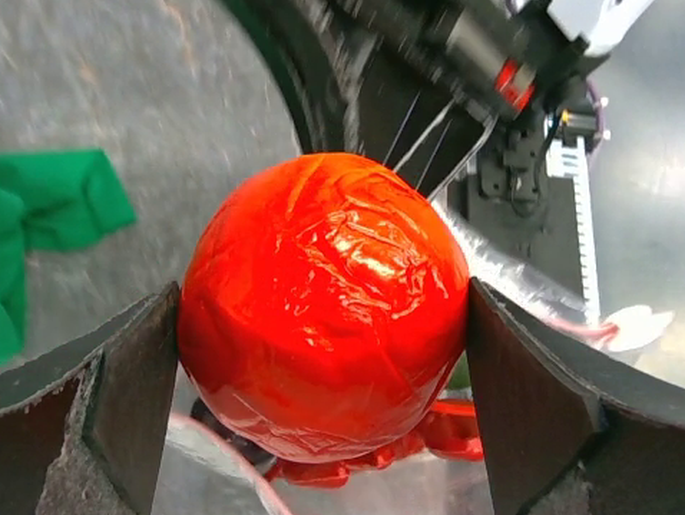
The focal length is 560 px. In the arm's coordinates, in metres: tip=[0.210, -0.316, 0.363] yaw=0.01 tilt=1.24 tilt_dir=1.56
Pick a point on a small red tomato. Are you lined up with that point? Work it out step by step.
Small red tomato: at (327, 284)
Spot straight below the gripper: (324, 295)
Error right in the picture: about -0.001 m
Error up in the picture: about -0.005 m
Picture right, in the arm's axes = (cos(yaw), sin(yaw)) = (cos(0.01), sin(0.01)) = (1.000, 0.010)
Picture up, in the arm's axes = (-sin(yaw), cos(yaw)) = (-0.010, 1.000)
Move = error right * picture right + error up * picture up = -0.001 * (1.000, 0.010) + (-0.005) * (-0.010, 1.000) = (-0.001, -0.005) m
Goal = tip + move = (0.210, -0.316) + (-0.001, -0.005) = (0.209, -0.321) m
Length of the move = sqrt((-0.001)^2 + (-0.005)^2) = 0.005 m
Lined up (within 0.02 m)? 0.005 < 0.02, so yes
